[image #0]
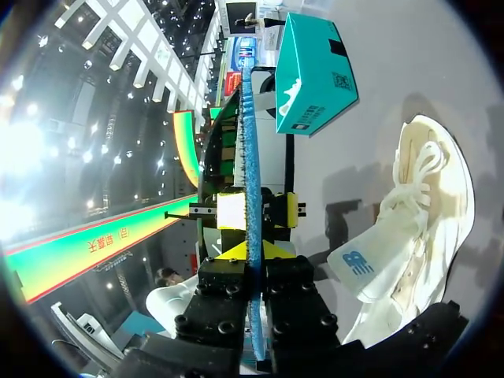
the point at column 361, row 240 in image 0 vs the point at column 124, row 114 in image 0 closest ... The point at column 361, row 240 in image 0.
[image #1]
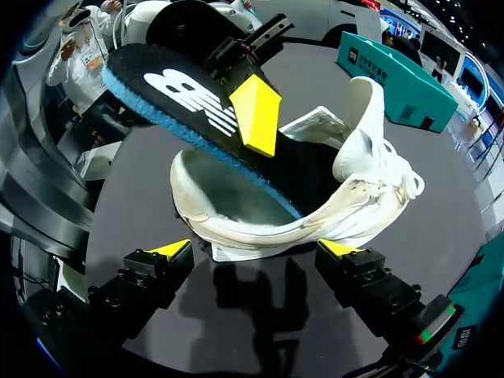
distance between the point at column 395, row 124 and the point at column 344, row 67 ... 0.30 m.
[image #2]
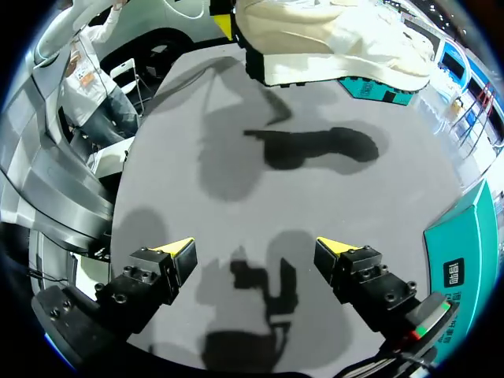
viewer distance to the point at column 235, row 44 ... 0.66 m.
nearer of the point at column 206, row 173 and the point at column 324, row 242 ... The point at column 324, row 242.
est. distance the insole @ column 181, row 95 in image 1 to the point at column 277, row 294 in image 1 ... 0.19 m.
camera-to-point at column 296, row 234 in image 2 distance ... 0.22 m.
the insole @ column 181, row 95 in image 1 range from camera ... 0.06 m.
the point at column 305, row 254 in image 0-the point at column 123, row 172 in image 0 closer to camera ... The point at column 305, row 254 in image 0.
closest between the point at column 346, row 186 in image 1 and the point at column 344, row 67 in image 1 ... The point at column 346, row 186 in image 1.
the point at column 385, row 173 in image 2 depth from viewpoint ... 0.26 m.
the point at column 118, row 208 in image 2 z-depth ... 0.26 m.
